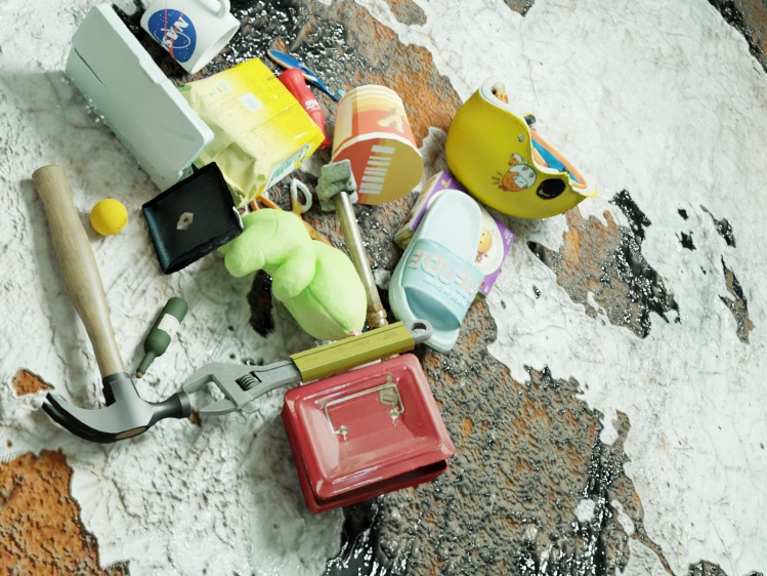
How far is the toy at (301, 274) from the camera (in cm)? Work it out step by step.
Edge pixels: (243, 230), (365, 323)
True span across the line of sight ≈ 17.7 cm
Span in the image = √((365 - 243)² + (323 - 230)²) = 153 px
Focal length ≈ 940 px
Depth = focal length · true span / span in the image = 940 · 17.7 / 153 = 108.7 cm
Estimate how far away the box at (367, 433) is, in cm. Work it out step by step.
Edge pixels: (292, 454), (439, 410)
True span across the line of sight ≈ 16.3 cm
Span in the image = √((439 - 292)² + (454 - 410)²) = 153 px
Depth = focal length · true span / span in the image = 940 · 16.3 / 153 = 100.1 cm
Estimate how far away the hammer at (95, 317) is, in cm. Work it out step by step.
Edge pixels: (37, 169), (174, 417)
True span across the line of sight ≈ 28.9 cm
Span in the image = √((174 - 37)² + (417 - 169)²) = 283 px
Depth = focal length · true span / span in the image = 940 · 28.9 / 283 = 96.0 cm
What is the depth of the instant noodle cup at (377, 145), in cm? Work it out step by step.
Edge pixels: (375, 84), (375, 205)
True span across the line of sight ≈ 16.3 cm
Span in the image = 205 - 84 = 121 px
Depth = focal length · true span / span in the image = 940 · 16.3 / 121 = 126.6 cm
